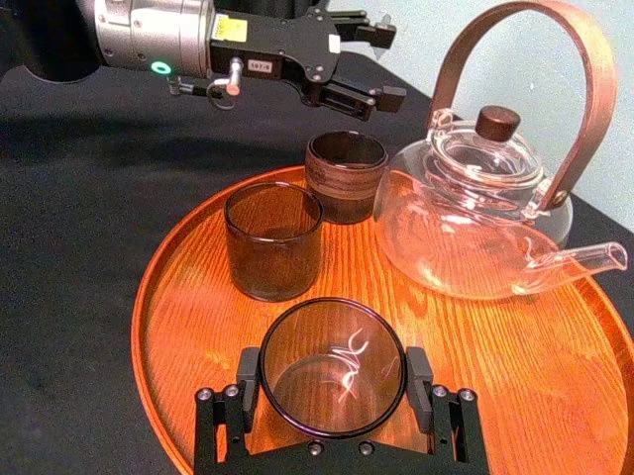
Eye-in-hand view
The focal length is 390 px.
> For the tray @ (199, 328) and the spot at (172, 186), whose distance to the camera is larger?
the spot at (172, 186)
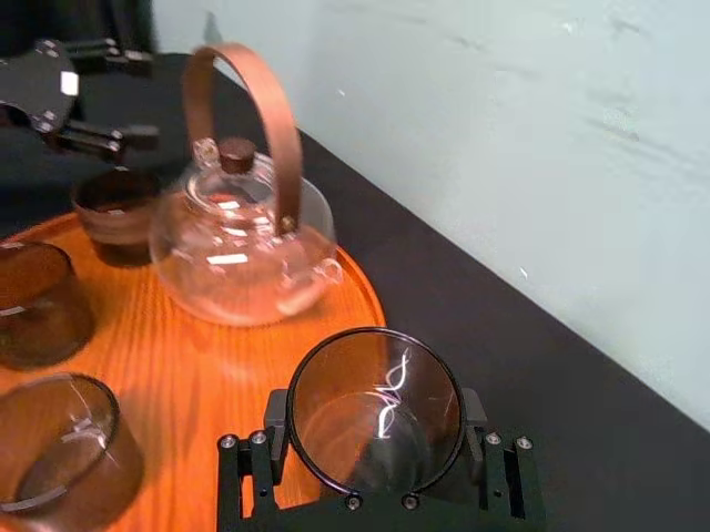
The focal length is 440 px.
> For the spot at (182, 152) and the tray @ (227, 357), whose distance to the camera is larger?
the spot at (182, 152)
